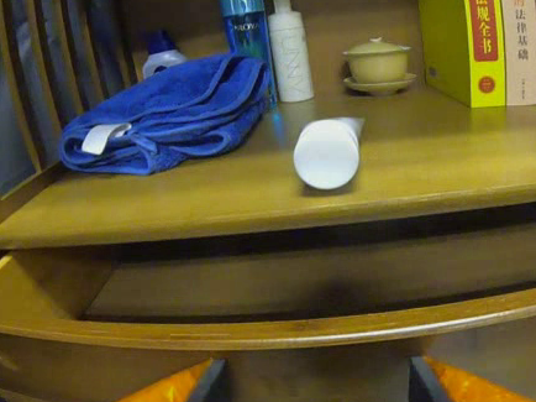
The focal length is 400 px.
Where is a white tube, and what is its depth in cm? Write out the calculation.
Position in the image: (329, 151)
Edges: (293, 150), (359, 157)
Size in the image = √((359 - 293)² + (157 - 150)²) = 66 px
True size ≈ 3.8 cm
Depth = focal length × true size / size in the image = 400 × 3.8 / 66 = 23.0 cm
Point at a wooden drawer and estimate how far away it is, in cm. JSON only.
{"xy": [531, 327], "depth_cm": 14.4}
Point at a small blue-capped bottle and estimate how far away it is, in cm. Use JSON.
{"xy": [161, 52], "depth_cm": 49.7}
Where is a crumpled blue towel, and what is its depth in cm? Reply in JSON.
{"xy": [173, 116], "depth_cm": 31.9}
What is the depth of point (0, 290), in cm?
23.5
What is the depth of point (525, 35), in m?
0.335
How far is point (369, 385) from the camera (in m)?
0.158
